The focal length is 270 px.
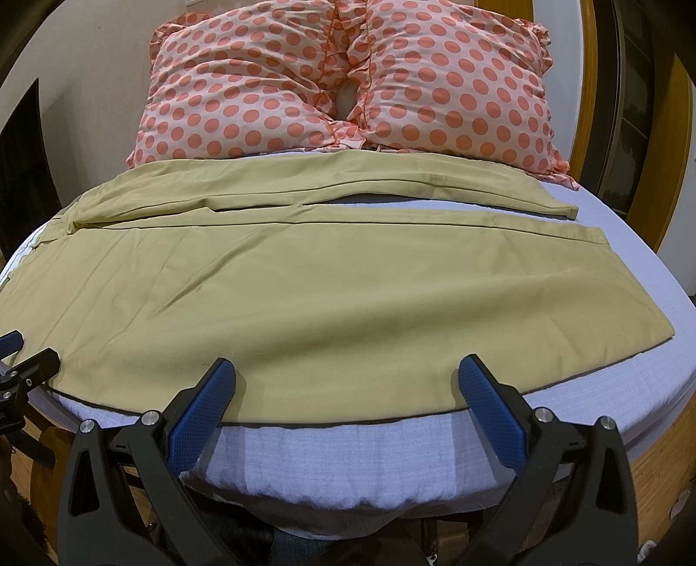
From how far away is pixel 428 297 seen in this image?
0.131 metres

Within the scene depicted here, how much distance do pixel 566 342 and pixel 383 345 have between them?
113 mm

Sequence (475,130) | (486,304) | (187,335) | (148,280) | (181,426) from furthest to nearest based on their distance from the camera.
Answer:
(475,130), (148,280), (486,304), (187,335), (181,426)

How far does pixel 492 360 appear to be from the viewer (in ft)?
0.370

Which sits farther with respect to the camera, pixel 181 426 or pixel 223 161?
pixel 223 161

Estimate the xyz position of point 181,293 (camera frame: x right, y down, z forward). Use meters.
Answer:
(-0.106, 0.006, 0.147)

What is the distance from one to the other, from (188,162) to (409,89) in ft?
1.245

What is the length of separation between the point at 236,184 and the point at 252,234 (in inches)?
4.98

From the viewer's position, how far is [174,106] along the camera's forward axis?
0.335 m

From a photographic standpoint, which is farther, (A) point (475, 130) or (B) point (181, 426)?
(A) point (475, 130)

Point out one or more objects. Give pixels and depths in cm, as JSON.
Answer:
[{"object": "white sheet", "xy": [348, 461], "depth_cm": 8.3}]

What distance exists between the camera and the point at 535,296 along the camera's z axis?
5.43 inches

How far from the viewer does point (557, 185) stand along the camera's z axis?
0.366 m

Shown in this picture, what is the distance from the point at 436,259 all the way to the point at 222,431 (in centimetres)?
15.9

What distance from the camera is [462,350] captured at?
11.8cm

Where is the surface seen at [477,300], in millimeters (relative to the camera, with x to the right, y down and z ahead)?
(71, 9, 133)

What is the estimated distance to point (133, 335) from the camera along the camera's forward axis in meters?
0.109

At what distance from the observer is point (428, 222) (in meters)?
0.208
